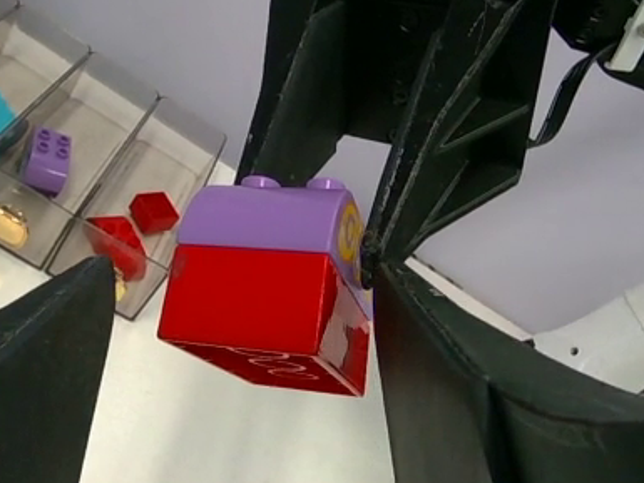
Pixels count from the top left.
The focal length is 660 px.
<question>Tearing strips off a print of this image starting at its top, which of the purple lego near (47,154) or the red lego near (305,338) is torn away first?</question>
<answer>the purple lego</answer>
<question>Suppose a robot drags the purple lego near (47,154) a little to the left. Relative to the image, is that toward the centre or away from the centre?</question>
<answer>away from the centre</answer>
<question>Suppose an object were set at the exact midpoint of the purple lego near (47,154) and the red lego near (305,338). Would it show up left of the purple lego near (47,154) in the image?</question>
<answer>no</answer>
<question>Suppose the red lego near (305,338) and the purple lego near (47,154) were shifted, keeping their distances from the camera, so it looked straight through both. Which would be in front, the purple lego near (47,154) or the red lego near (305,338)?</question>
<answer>the red lego</answer>
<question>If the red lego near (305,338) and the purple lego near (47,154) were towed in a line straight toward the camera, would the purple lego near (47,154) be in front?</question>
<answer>no</answer>
